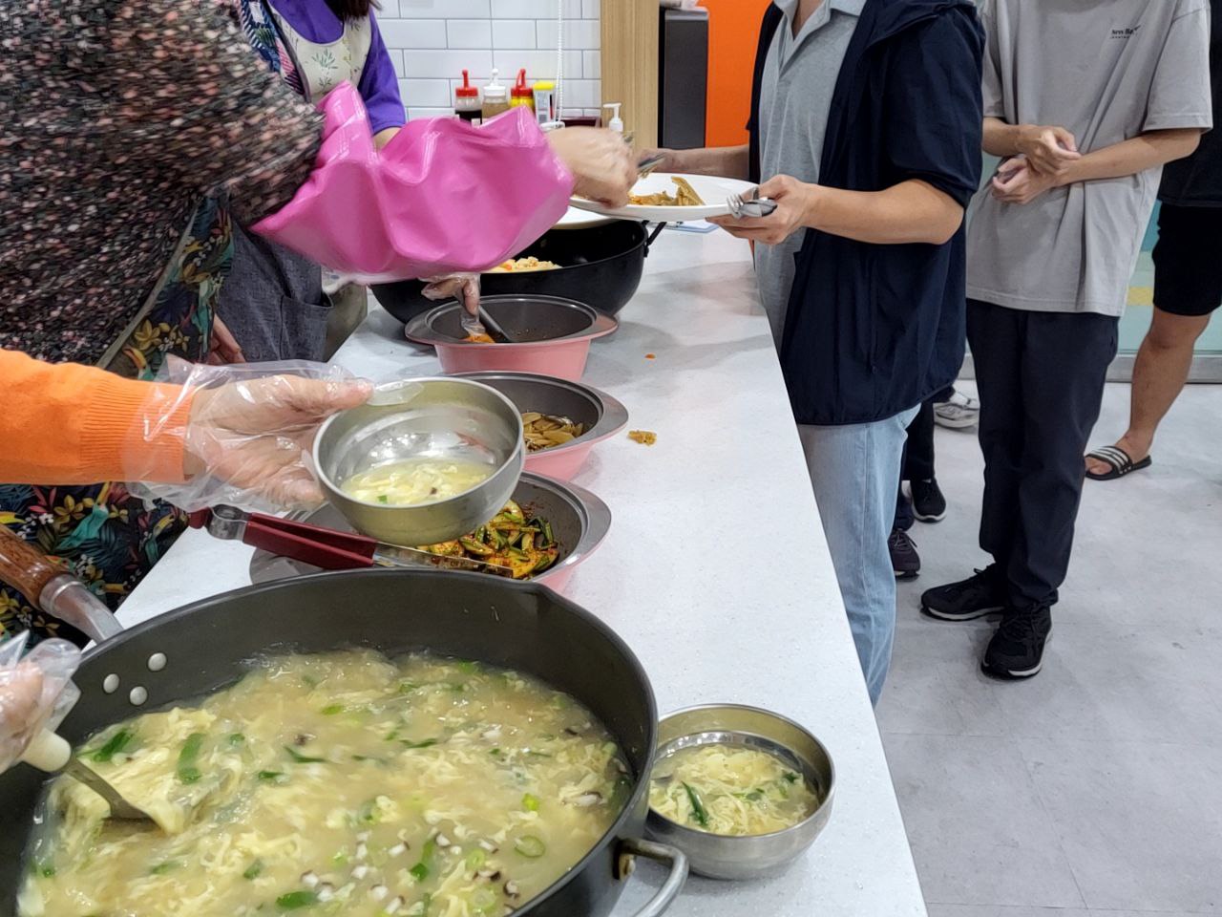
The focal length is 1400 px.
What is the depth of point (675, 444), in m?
1.348
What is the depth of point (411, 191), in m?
1.111
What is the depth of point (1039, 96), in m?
1.835
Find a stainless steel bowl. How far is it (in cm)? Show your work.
Location: (529, 494)
Edge pixels: (251, 560), (610, 516)
Span in pixels = √((610 - 251)² + (560 - 516)²) = 362 px
Actual span ≈ 27.8 cm
Distance = focal length × actual span / span in pixels = 1400 × 27.8 / 362 = 107.5 cm
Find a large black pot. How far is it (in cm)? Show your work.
Location: (579, 276)
Edge pixels: (378, 301), (646, 252)
Span in pixels = √((646 - 378)² + (301 - 252)²) = 272 px
Actual span ≈ 30.8 cm
Distance = focal length × actual span / span in pixels = 1400 × 30.8 / 272 = 158.5 cm
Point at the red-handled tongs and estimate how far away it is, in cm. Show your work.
Location: (324, 543)
Edge pixels: (190, 519), (510, 575)
Span in pixels = √((510 - 190)² + (575 - 519)²) = 325 px
Actual span ≈ 22.9 cm
Distance = focal length × actual span / span in pixels = 1400 × 22.9 / 325 = 98.6 cm
